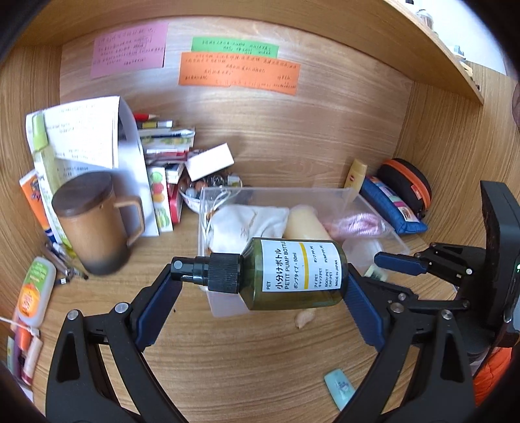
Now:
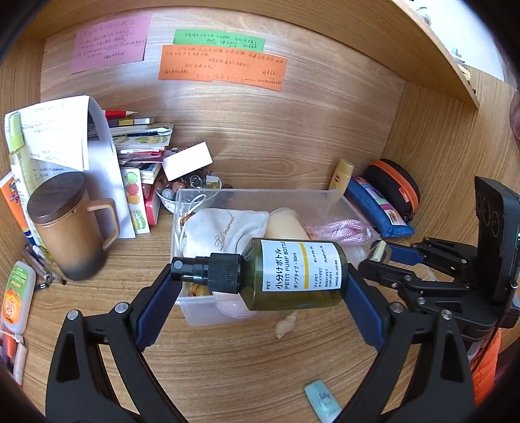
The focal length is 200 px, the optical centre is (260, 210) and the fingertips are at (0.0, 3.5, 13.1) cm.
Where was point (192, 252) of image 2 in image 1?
[218, 244]
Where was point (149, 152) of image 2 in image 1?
[174, 152]
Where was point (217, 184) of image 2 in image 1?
[238, 184]
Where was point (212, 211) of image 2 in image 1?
[235, 207]
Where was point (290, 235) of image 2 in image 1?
[308, 230]
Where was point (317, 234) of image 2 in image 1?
[335, 227]
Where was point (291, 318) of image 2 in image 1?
[311, 309]
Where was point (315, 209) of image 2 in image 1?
[332, 206]
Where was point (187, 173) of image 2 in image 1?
[209, 174]
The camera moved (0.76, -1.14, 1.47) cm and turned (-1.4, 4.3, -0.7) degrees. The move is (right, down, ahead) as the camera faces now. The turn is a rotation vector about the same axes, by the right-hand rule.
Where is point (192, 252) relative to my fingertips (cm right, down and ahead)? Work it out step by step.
In image 1: (218, 244)
Lens distortion: too large to triangulate
Estimated depth ≈ 17.5 cm
Right of the camera ≈ -6.3 cm
Down from the camera ≈ 3.8 cm
From the fingertips = (right, down, depth) - fingertips = (-6.3, 3.8, 17.5) - (0.0, 3.5, 13.1) = (-6.3, 0.3, 4.4) cm
Between the fingers? no
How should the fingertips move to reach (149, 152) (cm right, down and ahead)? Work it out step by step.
In image 1: (174, 152)
Lens distortion: too large to triangulate
Estimated depth ≈ 20.5 cm
Right of the camera ≈ -13.2 cm
Down from the camera ≈ -7.0 cm
From the fingertips = (right, down, depth) - fingertips = (-13.2, -7.0, 20.5) - (0.0, 3.5, 13.1) = (-13.2, -10.5, 7.4) cm
Between the fingers? no
